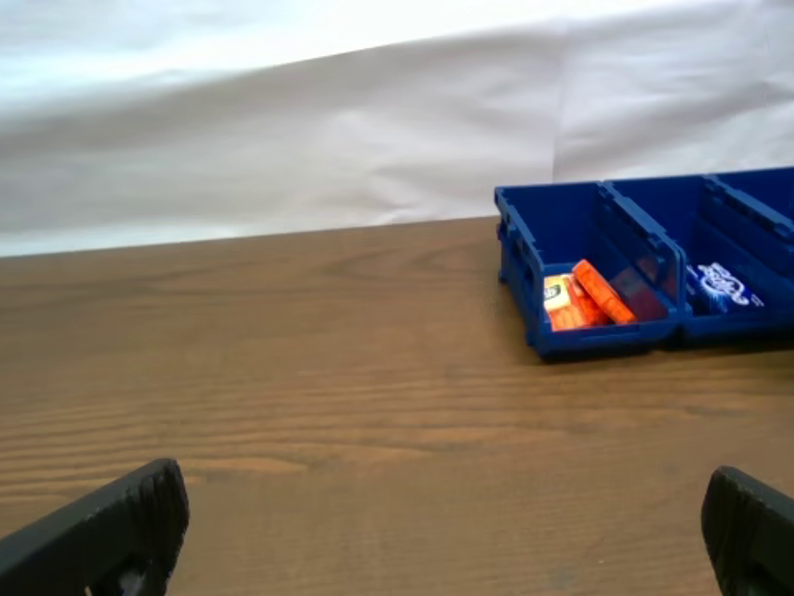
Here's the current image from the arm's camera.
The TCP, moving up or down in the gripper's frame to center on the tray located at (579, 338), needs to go 117mm down.
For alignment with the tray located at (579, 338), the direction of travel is right.
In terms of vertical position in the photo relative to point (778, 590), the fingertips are further up.
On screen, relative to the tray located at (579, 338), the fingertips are lower.
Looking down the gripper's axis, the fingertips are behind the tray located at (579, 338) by 256mm.
